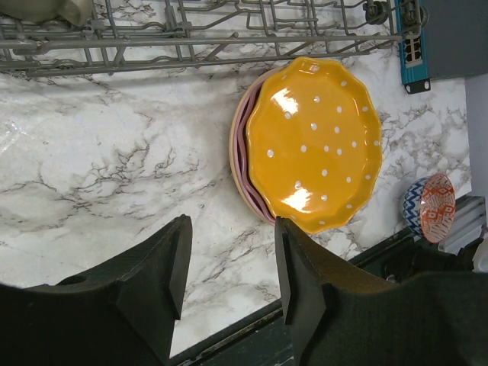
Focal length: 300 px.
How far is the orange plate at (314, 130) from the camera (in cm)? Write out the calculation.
True span: about 19.2 cm
Edge pixels: (311, 58), (316, 231)
Span in the image = sqrt((316 - 311)^2 + (231 - 58)^2) = 173 px
Distance = focal length * true span / span in the image = 300 * 19.2 / 173 = 33.3 cm
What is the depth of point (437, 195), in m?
0.509
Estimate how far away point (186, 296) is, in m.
0.325
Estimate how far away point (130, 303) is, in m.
0.074
